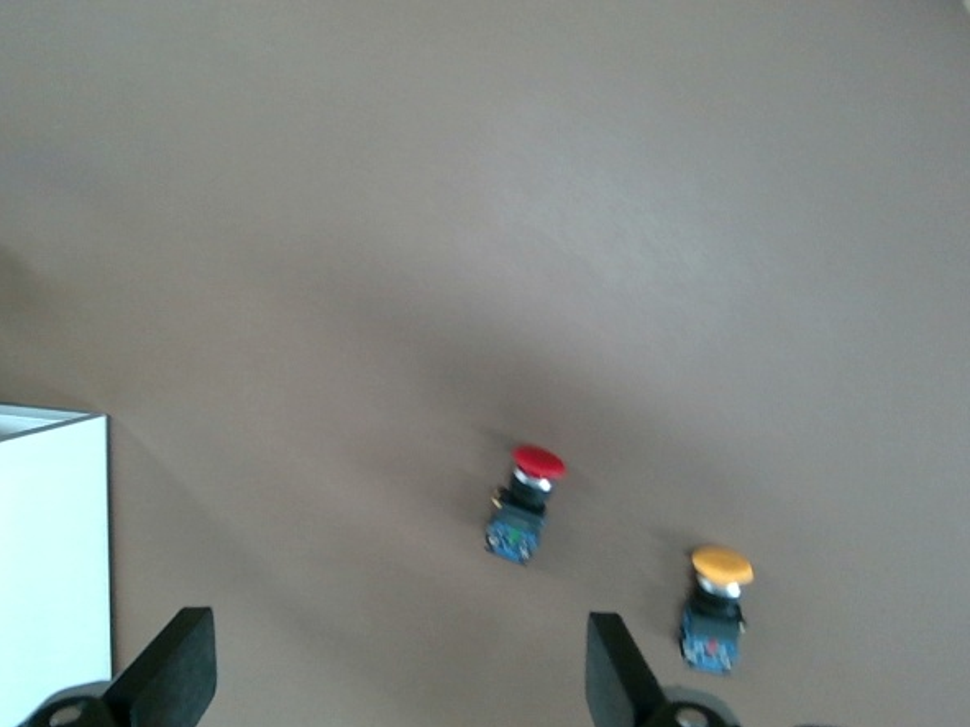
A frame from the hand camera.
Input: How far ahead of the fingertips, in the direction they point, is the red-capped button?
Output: About 11.0 inches
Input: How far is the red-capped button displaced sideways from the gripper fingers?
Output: Right: 2.9 inches
